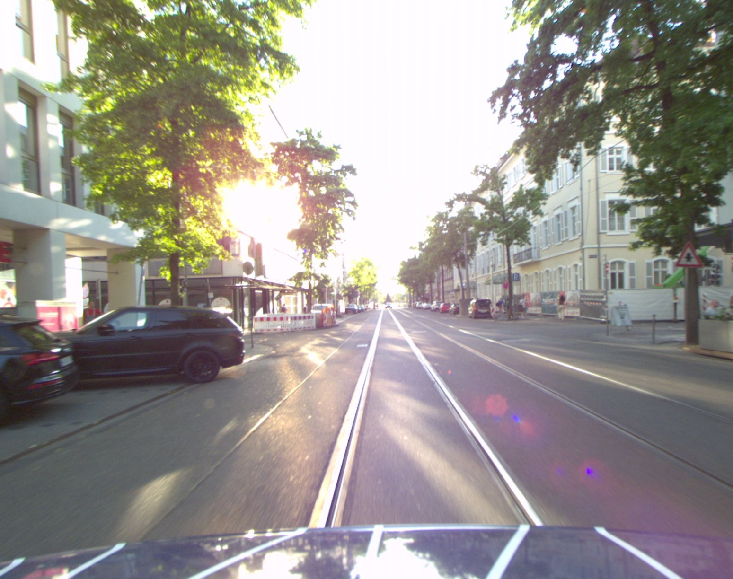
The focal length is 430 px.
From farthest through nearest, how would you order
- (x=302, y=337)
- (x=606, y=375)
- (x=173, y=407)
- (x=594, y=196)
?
(x=594, y=196)
(x=302, y=337)
(x=606, y=375)
(x=173, y=407)

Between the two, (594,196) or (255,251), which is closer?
(594,196)

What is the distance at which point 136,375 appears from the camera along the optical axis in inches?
358

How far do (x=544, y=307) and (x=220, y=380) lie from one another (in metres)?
29.8

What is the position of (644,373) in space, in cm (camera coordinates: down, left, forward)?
(185, -608, 910)

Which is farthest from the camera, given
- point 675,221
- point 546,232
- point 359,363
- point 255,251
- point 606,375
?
point 546,232

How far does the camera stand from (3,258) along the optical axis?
11.3 metres

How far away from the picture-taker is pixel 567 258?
1238 inches

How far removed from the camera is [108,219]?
14840mm

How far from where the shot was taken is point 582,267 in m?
29.0

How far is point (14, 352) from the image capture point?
6338 millimetres

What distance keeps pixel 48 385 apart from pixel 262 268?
26372 mm

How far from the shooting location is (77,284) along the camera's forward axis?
18118 mm

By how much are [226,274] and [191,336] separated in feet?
67.8

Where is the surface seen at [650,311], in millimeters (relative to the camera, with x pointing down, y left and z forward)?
(1241, -16061, 23669)

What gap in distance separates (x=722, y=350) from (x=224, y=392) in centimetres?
1166

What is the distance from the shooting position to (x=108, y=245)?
1472 centimetres

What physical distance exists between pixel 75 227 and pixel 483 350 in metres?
13.2

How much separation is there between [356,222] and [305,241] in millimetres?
4094

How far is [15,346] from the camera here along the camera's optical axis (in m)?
6.47

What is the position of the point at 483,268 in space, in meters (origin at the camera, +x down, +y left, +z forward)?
(-2.76, -16.38, 59.08)

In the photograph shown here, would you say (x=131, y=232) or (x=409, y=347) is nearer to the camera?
(x=131, y=232)

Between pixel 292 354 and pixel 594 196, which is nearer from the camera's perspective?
pixel 292 354
